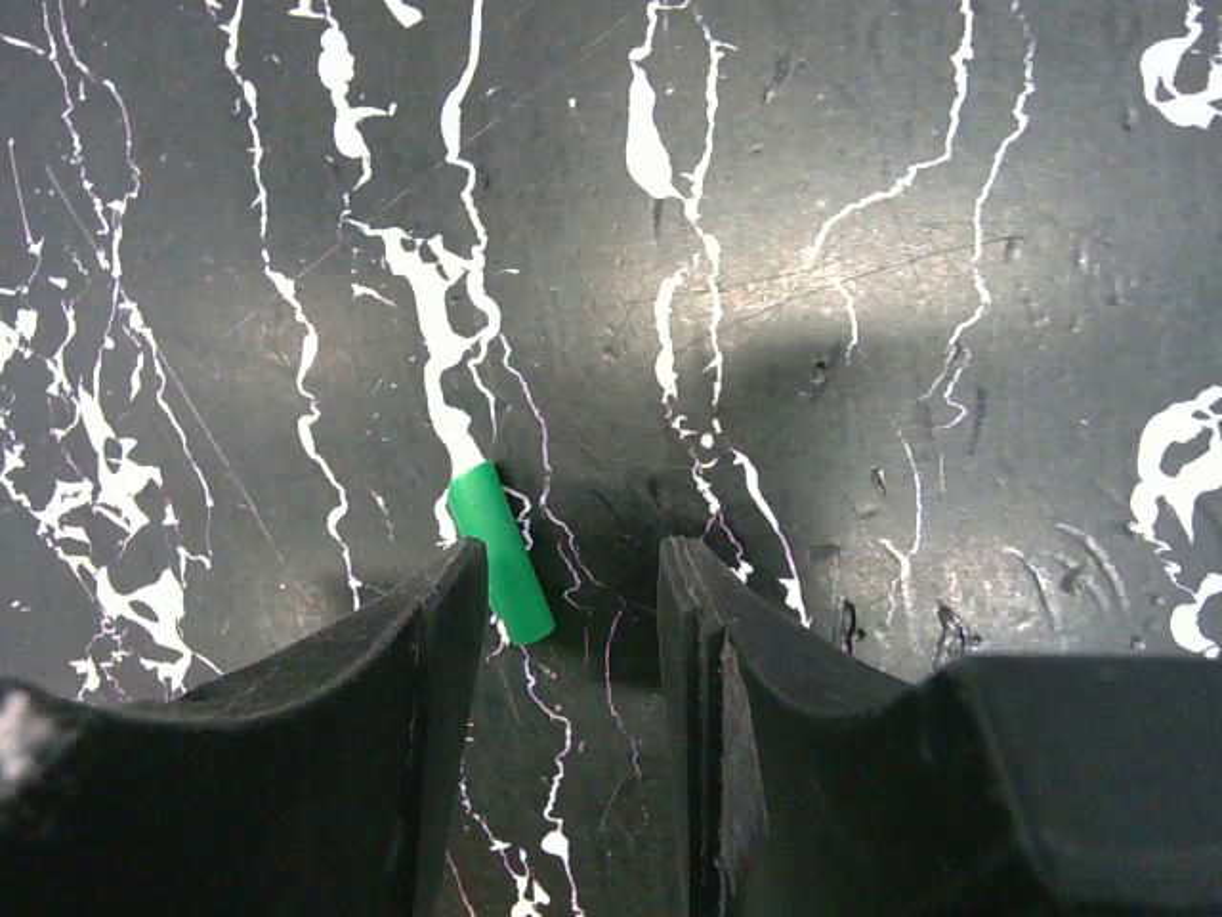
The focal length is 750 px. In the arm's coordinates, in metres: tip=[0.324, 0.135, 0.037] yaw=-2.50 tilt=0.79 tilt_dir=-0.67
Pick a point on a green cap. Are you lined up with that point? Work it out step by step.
Green cap: at (501, 553)
Going straight down, the gripper lands at: (600, 527)
Error right in the picture ≈ -0.020 m
Error up in the picture ≈ -0.005 m
Picture right, in the arm's axes = (cos(yaw), sin(yaw)) = (cos(-2.50), sin(-2.50)) = (-0.801, -0.598)
Picture up, in the arm's axes = (-sin(yaw), cos(yaw)) = (0.598, -0.801)
Move = error right · picture right + error up · picture up = -0.020 · (-0.801, -0.598) + (-0.005) · (0.598, -0.801) = (0.013, 0.016) m
New position = tip + move = (0.324, 0.135) + (0.013, 0.016) = (0.337, 0.151) m
Length of the move = √(0.013² + 0.016²) = 0.021 m
Lined up (within 0.02 m)? 0.021 ≥ 0.02, so no
